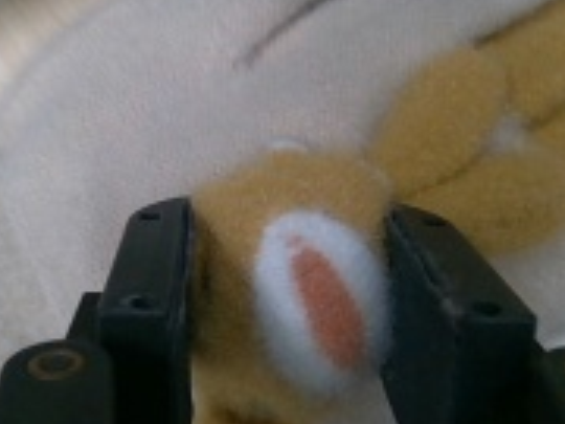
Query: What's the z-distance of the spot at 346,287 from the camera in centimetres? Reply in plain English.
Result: I'd estimate 8 cm.
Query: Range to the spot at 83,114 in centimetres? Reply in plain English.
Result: It's about 10 cm away.
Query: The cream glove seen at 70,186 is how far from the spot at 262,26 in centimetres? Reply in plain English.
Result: About 4 cm.
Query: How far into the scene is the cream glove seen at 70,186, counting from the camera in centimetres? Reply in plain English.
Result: 10 cm.
